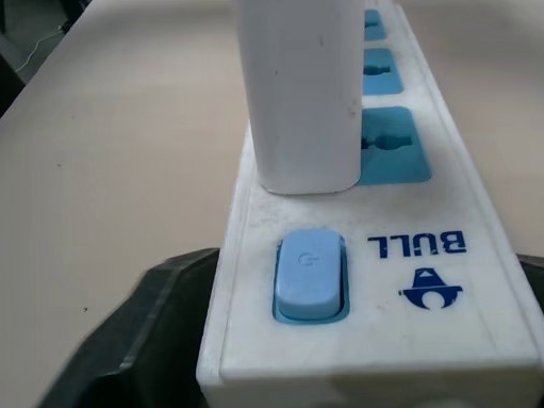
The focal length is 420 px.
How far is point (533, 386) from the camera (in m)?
0.064
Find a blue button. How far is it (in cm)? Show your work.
Location: (308, 295)
Opposite edges: (277, 274), (341, 274)
Apparent span = 341 − 277 = 64 px
Real span ≈ 1.1 cm
Depth = focal length × real span / apparent span = 420 × 1.1 / 64 = 7.2 cm
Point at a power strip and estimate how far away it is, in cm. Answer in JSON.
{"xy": [466, 355], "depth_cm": 6.3}
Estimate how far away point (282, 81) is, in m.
0.073
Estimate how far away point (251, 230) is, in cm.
8.3
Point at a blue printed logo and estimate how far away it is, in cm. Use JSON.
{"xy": [426, 279], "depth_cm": 7.2}
